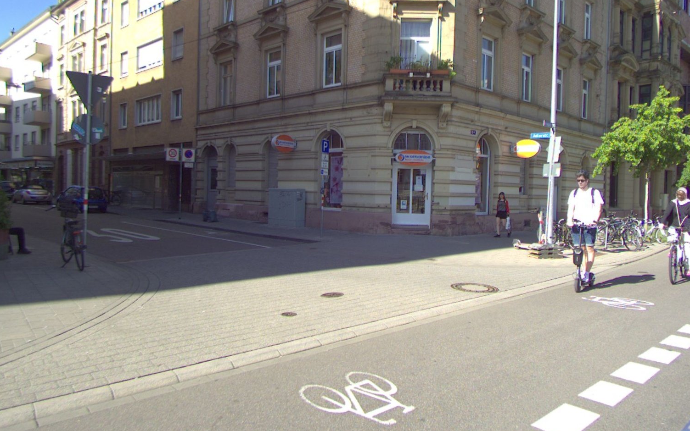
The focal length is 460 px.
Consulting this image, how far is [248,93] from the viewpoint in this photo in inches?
817

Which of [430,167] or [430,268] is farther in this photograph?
[430,167]

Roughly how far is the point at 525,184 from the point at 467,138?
16.8ft

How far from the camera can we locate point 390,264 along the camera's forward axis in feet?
32.5

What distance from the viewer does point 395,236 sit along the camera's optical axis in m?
15.0

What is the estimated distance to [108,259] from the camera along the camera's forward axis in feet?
33.3

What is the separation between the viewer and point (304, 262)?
395 inches

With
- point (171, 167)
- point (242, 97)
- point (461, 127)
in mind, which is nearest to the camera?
point (461, 127)

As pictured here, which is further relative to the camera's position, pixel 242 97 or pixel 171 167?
pixel 171 167

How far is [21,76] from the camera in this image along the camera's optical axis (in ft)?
145

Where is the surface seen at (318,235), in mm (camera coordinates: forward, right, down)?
(15307, -879, 655)

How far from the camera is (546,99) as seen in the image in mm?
19994

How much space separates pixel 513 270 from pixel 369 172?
7.67 meters

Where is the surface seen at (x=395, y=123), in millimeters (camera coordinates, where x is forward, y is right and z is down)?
(15866, 1775, -3111)

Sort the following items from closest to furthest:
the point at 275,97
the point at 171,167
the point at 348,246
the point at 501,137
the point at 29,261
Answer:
the point at 29,261
the point at 348,246
the point at 501,137
the point at 275,97
the point at 171,167

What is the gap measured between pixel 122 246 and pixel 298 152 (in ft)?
27.2

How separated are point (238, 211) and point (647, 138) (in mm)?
17740

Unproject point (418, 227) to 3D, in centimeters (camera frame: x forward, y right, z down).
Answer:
(1635, 262, 39)

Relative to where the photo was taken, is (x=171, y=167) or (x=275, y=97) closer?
(x=275, y=97)

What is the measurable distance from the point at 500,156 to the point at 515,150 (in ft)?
2.74

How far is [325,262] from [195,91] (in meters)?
17.0

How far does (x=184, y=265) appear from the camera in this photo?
9239 millimetres

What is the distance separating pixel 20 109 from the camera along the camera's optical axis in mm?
44278
